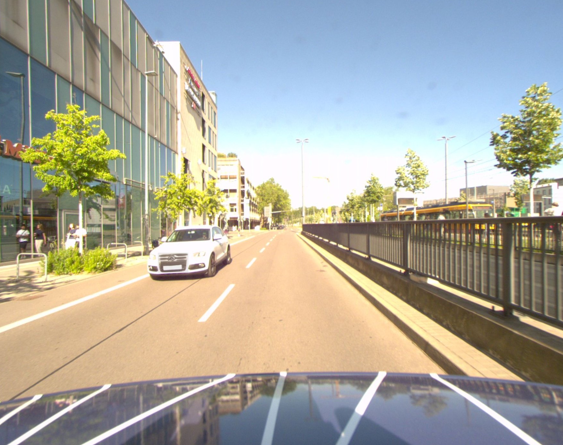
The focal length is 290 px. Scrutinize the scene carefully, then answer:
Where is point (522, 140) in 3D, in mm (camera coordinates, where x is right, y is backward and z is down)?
(9169, -11087, -3097)

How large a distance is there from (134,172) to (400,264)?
70.4 ft

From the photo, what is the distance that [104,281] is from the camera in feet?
31.9

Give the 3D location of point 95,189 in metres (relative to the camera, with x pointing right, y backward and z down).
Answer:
(-7.38, -11.74, -1.28)

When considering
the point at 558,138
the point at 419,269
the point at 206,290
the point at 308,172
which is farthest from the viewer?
the point at 308,172

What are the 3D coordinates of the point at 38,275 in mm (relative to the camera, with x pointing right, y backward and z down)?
(-8531, -10337, 1865)

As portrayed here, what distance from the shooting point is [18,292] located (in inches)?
320

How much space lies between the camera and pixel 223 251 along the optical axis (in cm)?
1082

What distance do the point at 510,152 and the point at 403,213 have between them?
3276 cm

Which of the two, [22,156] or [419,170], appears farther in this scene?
[419,170]

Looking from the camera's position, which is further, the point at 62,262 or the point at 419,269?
the point at 62,262

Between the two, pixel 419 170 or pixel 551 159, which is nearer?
pixel 551 159

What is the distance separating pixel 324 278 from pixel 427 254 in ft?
15.3

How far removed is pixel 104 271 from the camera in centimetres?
1098

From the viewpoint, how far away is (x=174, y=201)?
20048 millimetres

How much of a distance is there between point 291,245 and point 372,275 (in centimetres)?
1568

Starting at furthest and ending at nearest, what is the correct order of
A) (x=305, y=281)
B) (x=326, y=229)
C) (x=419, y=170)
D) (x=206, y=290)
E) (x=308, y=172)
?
1. (x=308, y=172)
2. (x=419, y=170)
3. (x=326, y=229)
4. (x=305, y=281)
5. (x=206, y=290)

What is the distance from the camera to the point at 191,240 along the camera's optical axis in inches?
432

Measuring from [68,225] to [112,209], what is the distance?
158 inches

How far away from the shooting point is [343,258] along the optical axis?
1023 cm

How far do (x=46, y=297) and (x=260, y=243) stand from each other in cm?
1888

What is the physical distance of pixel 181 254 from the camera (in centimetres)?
848

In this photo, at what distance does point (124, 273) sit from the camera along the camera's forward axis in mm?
11200
